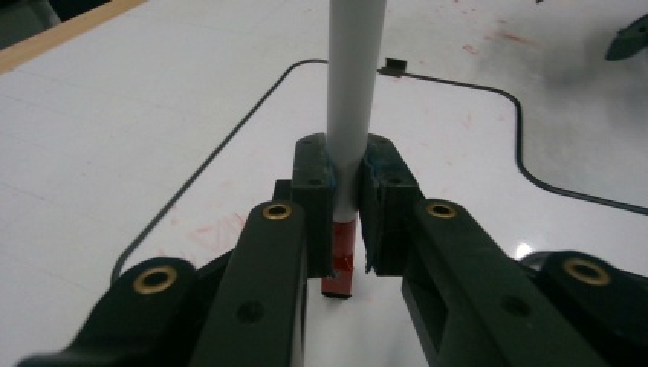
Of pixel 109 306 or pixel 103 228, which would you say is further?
pixel 103 228

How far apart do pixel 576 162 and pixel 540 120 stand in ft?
0.126

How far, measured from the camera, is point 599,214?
0.499 ft

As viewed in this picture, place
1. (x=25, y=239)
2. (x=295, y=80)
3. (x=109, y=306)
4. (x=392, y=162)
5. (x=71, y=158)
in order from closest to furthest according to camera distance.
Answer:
(x=109, y=306), (x=392, y=162), (x=25, y=239), (x=71, y=158), (x=295, y=80)

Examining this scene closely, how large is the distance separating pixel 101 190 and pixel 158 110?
0.073m

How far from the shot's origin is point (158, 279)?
0.204 ft

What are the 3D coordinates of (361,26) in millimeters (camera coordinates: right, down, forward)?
(8, -35, 73)

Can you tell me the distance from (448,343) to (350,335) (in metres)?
0.066

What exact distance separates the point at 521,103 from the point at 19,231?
29.6cm

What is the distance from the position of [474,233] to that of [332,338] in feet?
0.244

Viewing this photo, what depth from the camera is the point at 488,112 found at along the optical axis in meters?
0.206

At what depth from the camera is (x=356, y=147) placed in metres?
0.096

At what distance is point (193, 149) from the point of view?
19.8cm

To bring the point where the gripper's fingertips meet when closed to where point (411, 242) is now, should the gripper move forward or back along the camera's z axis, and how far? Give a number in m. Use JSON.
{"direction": "back", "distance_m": 0.025}

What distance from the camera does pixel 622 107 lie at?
0.211 metres

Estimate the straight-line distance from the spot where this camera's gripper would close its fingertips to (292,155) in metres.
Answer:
0.083

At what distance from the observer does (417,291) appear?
0.081 m

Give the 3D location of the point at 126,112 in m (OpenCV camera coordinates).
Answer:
(-0.136, -0.049, 0.226)

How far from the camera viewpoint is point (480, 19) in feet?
1.012

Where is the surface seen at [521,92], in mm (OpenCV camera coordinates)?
(136, -63, 226)

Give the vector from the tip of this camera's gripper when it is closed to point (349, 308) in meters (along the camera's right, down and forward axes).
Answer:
(0.005, 0.053, 0.020)

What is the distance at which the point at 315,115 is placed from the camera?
210mm

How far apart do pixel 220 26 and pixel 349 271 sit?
290mm

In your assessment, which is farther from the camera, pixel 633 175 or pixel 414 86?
pixel 414 86

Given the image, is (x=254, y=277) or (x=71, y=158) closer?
(x=254, y=277)

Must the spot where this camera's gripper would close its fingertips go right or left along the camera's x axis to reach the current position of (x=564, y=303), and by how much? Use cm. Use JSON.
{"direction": "right", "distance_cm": 3.8}

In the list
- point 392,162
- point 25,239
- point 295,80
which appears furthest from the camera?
point 295,80
